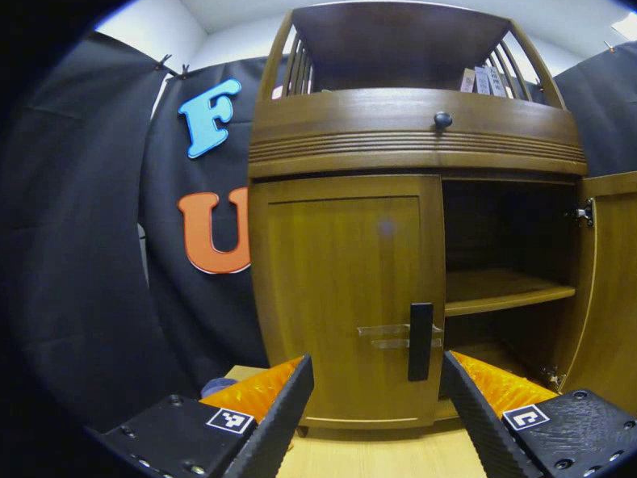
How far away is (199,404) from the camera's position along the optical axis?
8.0cm

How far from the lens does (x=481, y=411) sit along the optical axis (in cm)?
6.6

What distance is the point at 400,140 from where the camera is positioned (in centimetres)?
30.8

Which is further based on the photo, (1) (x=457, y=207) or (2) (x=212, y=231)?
(2) (x=212, y=231)

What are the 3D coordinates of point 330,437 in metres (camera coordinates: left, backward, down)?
(0.011, -0.426, 0.508)

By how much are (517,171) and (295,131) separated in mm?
331

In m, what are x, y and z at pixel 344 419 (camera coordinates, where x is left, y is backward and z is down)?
(-0.023, -0.375, 0.383)

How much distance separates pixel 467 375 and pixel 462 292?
325mm

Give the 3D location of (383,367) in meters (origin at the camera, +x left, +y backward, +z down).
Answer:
(-0.089, -0.343, 0.226)

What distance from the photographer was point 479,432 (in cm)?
6.0

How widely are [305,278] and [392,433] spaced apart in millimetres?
454

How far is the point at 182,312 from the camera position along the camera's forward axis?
0.812m

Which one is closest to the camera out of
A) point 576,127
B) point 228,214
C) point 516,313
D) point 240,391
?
point 240,391

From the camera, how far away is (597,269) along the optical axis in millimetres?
220

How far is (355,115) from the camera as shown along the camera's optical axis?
0.321 m

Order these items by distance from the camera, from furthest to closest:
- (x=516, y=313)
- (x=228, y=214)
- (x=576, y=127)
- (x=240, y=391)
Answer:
(x=228, y=214) > (x=516, y=313) > (x=576, y=127) > (x=240, y=391)

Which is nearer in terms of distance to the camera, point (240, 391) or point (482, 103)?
point (240, 391)

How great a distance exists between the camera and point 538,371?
0.338 m

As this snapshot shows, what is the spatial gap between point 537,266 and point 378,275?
0.384 meters

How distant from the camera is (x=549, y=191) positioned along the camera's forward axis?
34.2 cm

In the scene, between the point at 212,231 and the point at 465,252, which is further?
the point at 212,231

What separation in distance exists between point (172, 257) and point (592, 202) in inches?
43.51

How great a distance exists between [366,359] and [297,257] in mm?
202
